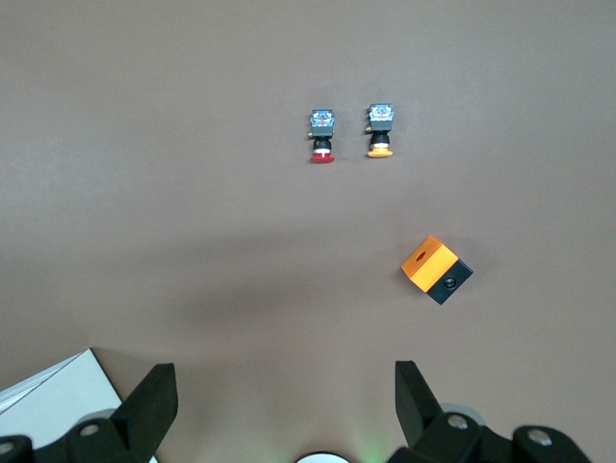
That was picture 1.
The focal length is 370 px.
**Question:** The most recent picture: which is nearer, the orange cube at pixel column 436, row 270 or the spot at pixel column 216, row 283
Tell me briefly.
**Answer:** Closer: the orange cube at pixel column 436, row 270

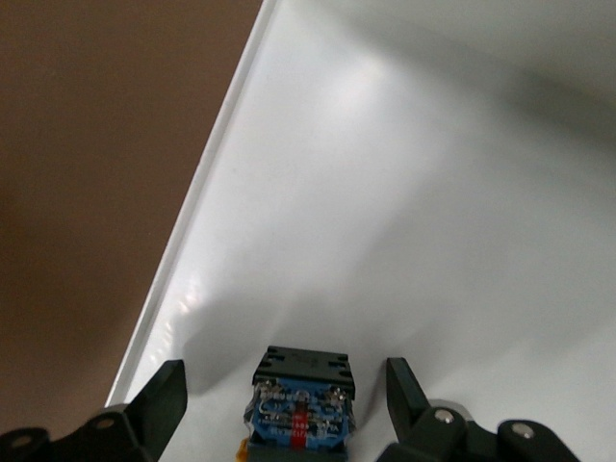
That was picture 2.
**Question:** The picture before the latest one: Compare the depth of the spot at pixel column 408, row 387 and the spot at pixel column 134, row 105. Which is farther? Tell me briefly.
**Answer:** Probably the spot at pixel column 134, row 105.

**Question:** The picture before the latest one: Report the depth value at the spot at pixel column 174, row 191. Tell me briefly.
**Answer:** I'd estimate 24.7 inches.

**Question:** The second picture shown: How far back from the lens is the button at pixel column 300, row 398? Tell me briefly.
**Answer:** 5.1 inches or so.

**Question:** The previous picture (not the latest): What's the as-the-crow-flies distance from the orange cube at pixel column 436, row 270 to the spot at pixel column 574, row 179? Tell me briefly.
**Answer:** roughly 11.0 inches

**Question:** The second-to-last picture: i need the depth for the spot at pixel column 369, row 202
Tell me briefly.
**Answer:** The depth is 24.2 inches.

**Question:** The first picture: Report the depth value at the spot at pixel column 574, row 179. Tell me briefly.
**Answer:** I'd estimate 23.3 inches.

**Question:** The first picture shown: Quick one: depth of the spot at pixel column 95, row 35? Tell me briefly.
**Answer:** The spot at pixel column 95, row 35 sits about 23.2 inches away.

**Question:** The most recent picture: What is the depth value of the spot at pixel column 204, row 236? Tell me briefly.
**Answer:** Close to 6.1 inches.

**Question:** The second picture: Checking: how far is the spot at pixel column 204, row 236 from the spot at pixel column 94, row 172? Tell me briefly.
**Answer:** I get 7.7 inches.

